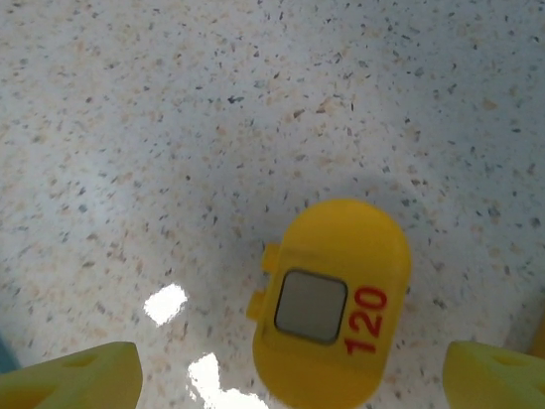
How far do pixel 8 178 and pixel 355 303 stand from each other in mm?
155

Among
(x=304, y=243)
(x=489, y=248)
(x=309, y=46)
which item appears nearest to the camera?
(x=304, y=243)

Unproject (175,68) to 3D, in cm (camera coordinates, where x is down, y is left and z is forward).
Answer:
(-5.6, 4.0, 16.3)

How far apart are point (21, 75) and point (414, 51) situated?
0.167 meters

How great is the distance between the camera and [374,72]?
149 mm

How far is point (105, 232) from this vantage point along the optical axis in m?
0.158

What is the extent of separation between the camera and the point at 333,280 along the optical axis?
0.361ft

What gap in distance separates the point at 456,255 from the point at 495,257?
0.013 metres

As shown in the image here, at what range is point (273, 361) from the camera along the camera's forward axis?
11.0 centimetres

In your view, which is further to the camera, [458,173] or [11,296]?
[11,296]

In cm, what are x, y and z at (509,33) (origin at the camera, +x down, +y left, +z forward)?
(-6.4, -8.8, 14.2)

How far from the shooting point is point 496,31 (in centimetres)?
14.3

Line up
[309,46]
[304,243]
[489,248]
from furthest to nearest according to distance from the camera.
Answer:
[309,46]
[489,248]
[304,243]

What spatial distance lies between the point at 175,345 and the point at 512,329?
0.122 meters

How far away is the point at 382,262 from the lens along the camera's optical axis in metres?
0.108

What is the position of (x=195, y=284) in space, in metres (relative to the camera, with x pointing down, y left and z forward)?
(0.031, 0.030, 0.149)

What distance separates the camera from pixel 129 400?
0.088m

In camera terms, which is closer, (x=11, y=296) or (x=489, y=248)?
(x=489, y=248)

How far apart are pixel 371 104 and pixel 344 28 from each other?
3.3cm

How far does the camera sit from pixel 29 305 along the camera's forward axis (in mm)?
160

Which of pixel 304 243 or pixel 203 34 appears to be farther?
pixel 203 34

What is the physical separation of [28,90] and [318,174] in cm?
13.3

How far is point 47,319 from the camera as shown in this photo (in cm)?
15.8
